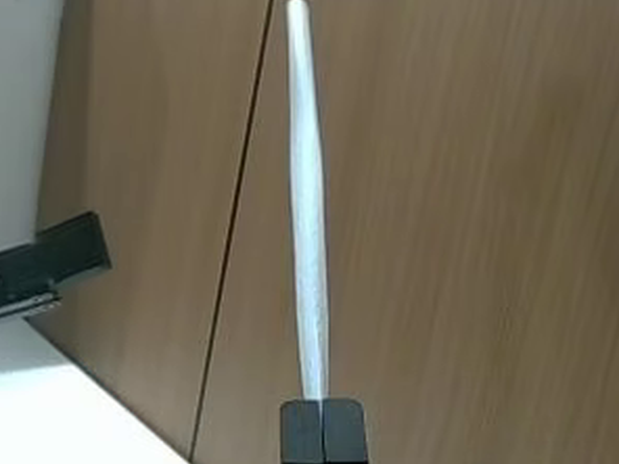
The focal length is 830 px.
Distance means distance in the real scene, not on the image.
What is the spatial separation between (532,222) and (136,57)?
42.5 centimetres

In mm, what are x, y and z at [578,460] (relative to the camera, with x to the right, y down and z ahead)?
(135, 115, 421)

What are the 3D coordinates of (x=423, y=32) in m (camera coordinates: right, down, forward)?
(0.066, -0.117, 0.486)

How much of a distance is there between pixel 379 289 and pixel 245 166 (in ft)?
0.527

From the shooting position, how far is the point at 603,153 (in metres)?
0.408

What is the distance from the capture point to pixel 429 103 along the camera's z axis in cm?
48.6

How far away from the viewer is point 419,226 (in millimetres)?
495

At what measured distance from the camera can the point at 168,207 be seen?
707mm

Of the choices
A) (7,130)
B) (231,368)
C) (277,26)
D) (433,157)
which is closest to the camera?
(433,157)

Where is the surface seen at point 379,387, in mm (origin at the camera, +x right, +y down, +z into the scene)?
(44, 99, 525)

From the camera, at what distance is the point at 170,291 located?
0.713 meters

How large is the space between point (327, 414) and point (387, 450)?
38.4 centimetres

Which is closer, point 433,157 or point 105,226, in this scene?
point 433,157

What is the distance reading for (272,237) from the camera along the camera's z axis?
60.2 centimetres

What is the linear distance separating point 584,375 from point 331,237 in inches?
7.66

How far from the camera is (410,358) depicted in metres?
0.504

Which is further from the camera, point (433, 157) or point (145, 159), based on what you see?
point (145, 159)

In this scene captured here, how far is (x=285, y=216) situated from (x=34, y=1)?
0.401 m

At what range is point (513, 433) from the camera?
0.449 metres

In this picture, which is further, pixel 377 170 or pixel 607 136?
pixel 377 170

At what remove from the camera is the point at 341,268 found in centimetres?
54.6

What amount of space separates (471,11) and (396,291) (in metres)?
0.170

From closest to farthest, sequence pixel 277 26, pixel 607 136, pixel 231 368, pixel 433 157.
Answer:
pixel 607 136
pixel 433 157
pixel 277 26
pixel 231 368
